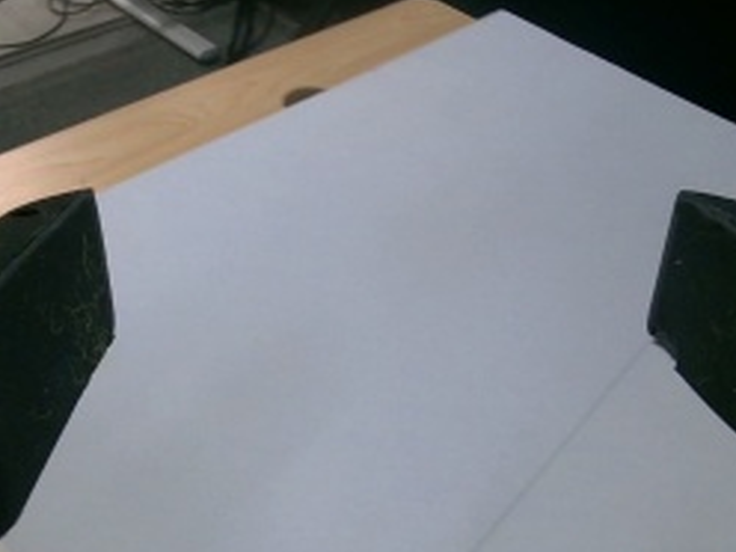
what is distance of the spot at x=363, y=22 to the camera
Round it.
roughly 0.66 m
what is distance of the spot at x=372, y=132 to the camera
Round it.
roughly 0.48 m
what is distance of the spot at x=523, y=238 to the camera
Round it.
roughly 0.42 m
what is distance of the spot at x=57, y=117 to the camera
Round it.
roughly 1.57 m
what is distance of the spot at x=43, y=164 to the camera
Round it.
roughly 0.45 m
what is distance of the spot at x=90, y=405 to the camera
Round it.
roughly 0.30 m
